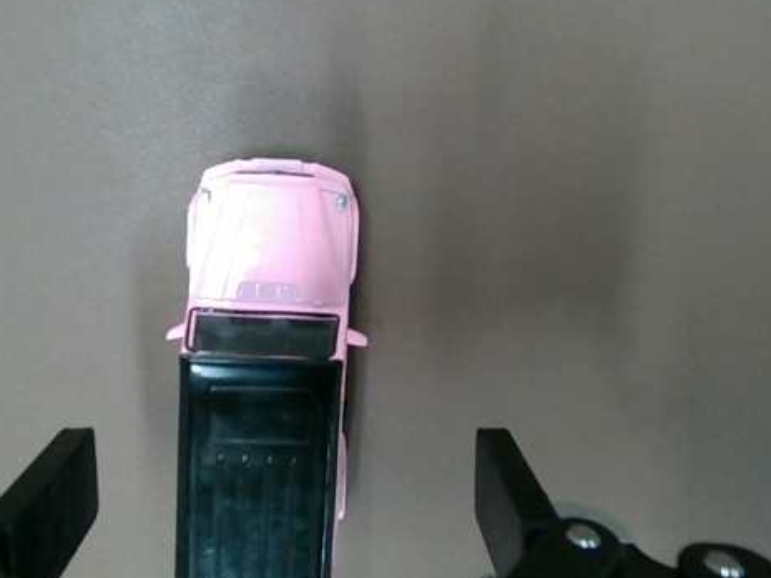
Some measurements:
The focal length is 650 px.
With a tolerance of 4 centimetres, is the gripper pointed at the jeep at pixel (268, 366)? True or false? true
